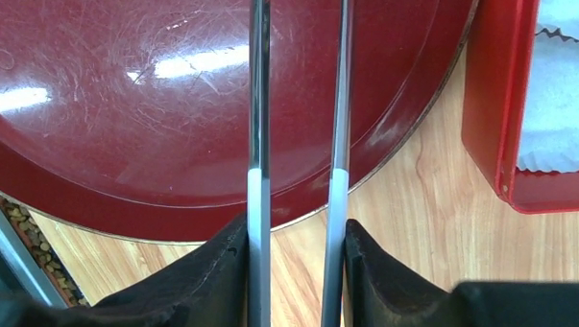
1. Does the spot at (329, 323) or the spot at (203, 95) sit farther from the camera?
the spot at (203, 95)
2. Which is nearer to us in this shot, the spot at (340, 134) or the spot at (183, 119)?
the spot at (340, 134)
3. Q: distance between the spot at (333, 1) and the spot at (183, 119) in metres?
about 0.102 m
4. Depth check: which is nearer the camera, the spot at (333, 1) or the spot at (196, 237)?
the spot at (333, 1)
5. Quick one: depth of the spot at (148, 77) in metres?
about 0.223 m
